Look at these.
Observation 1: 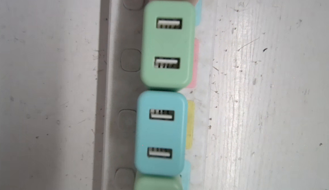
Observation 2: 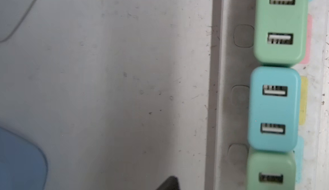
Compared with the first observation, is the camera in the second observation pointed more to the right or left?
left

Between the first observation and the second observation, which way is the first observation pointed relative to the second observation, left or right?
right

